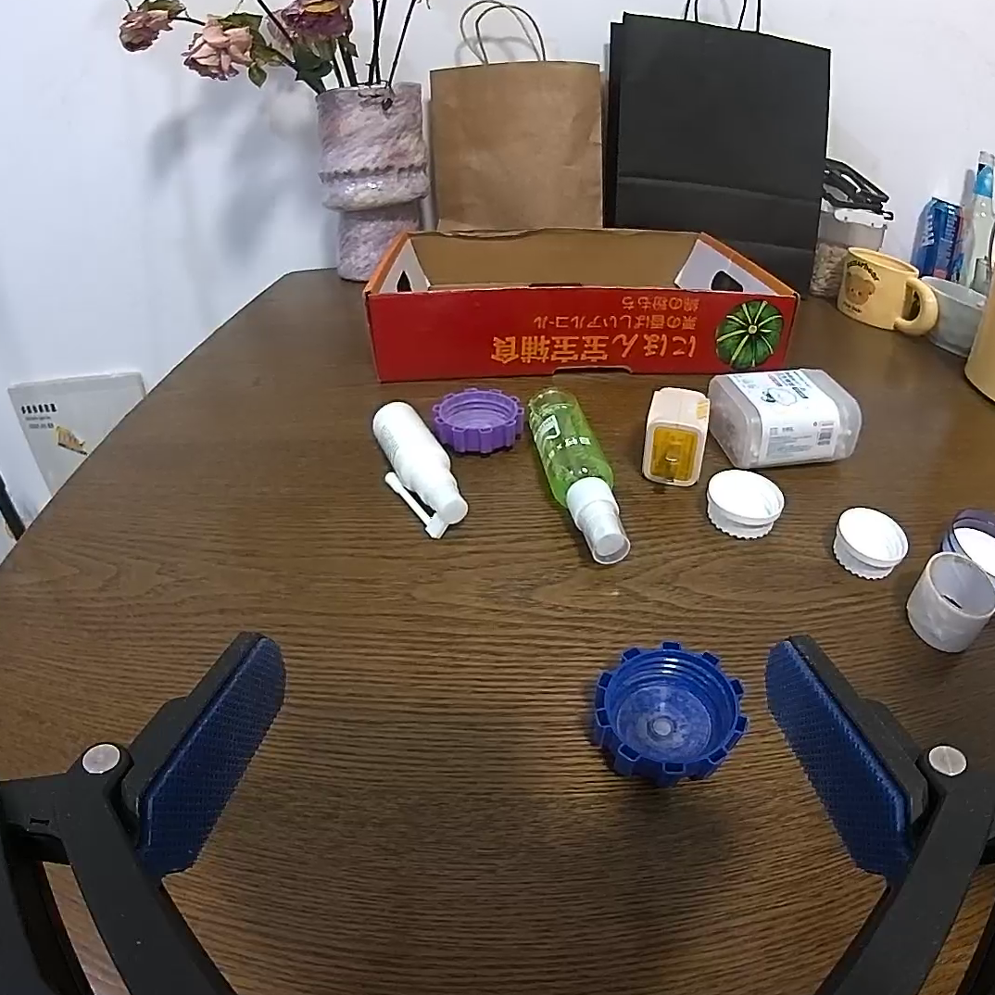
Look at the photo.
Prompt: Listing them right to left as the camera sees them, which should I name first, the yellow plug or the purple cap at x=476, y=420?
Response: The yellow plug.

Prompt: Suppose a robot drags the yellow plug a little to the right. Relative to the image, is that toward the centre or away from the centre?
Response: Away from the centre.

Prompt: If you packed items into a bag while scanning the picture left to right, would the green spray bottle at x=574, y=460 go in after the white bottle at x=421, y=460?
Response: Yes.

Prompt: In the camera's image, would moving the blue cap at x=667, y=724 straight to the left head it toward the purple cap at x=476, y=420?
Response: Yes.

